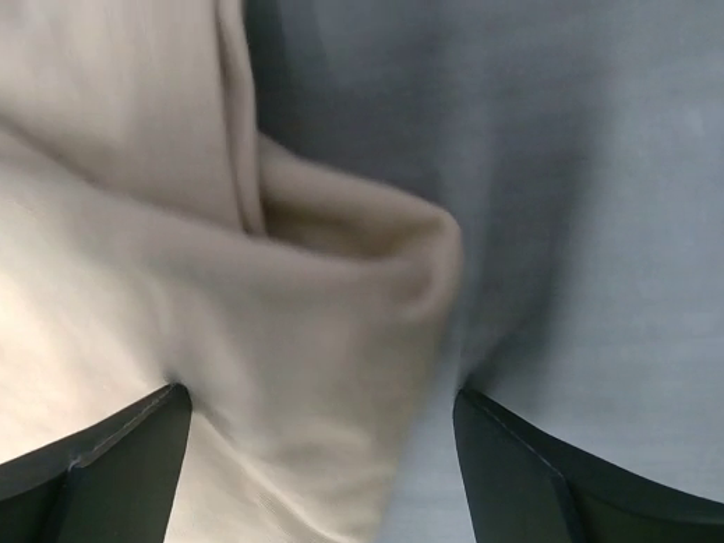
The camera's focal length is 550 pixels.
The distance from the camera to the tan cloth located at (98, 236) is 13.3 cm.
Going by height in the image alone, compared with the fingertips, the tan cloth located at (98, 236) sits higher.
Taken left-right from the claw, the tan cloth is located 5.3 cm to the left.
